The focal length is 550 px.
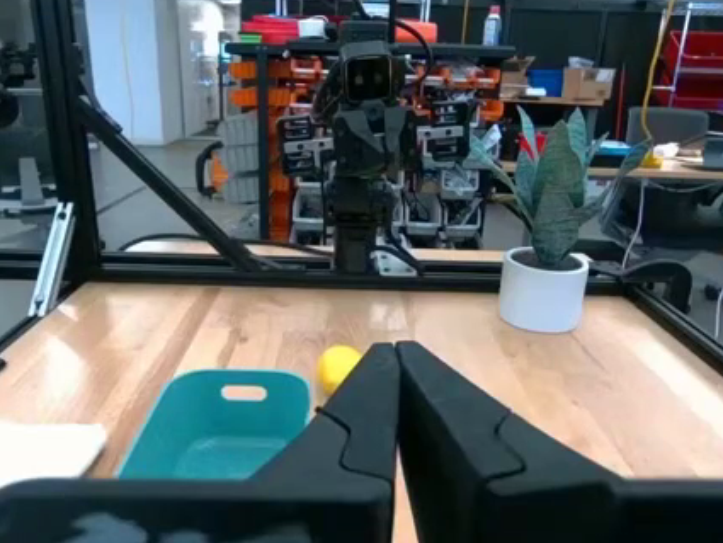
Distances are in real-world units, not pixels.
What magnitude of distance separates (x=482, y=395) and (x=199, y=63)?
5386 mm

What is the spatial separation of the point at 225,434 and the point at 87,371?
7.12 inches

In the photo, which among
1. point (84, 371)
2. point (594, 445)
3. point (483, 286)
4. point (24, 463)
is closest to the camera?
point (24, 463)

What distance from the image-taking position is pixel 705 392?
52.2cm

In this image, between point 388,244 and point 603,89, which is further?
point 603,89

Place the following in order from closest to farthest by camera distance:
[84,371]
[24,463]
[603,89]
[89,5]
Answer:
1. [24,463]
2. [84,371]
3. [603,89]
4. [89,5]

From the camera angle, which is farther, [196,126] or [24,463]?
[196,126]

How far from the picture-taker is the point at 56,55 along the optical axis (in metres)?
0.613

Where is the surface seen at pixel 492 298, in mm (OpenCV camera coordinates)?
(167, 35, 715)

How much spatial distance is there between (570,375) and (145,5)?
201.68 inches

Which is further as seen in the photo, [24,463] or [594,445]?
[594,445]

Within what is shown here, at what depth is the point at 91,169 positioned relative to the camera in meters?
0.679

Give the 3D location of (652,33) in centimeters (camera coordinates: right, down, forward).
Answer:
(209.3, -171.9, 402.5)

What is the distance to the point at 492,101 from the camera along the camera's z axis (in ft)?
7.310

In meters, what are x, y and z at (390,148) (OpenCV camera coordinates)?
(0.025, -0.109, 0.491)

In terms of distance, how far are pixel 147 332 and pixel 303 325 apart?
17.0 cm

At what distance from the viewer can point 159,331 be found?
0.593m

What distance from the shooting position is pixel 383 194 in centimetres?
69.7

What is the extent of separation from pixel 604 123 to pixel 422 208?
223.5cm

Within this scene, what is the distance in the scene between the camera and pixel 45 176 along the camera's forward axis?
9.710ft

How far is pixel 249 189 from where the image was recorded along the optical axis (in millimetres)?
2643

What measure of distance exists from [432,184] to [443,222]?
0.162 meters

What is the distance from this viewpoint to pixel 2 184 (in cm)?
293.6
